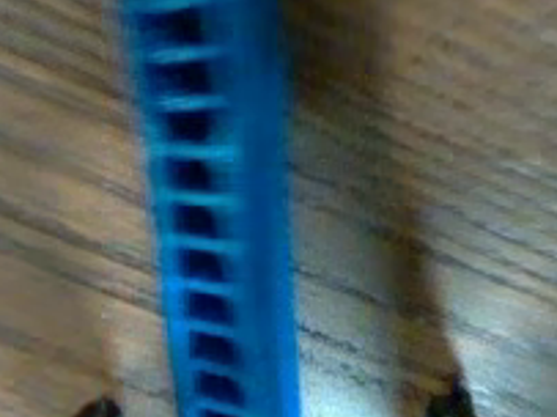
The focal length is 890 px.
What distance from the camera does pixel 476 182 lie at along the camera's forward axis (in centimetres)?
8.9

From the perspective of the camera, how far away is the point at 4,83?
8.4 centimetres

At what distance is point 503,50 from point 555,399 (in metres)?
0.04

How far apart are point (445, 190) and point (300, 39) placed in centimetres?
2.1

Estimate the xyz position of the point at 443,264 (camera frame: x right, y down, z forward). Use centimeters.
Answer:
(1.7, 0.6, 9.2)

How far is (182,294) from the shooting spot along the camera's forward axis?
0.296ft

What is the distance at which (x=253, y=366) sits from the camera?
9.1cm

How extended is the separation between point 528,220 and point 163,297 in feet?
0.12

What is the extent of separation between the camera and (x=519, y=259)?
92 mm

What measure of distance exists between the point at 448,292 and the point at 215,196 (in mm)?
27

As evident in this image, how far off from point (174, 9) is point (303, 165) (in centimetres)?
2.0

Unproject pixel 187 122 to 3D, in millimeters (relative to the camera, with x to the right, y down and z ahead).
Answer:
(-8, -8, 83)

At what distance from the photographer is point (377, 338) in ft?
0.31

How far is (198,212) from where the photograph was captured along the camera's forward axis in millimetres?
88

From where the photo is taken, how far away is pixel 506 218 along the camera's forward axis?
3.55 inches

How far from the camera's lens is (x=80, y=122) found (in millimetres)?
85

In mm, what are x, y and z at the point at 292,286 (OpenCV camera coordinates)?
(1, 8, 91)
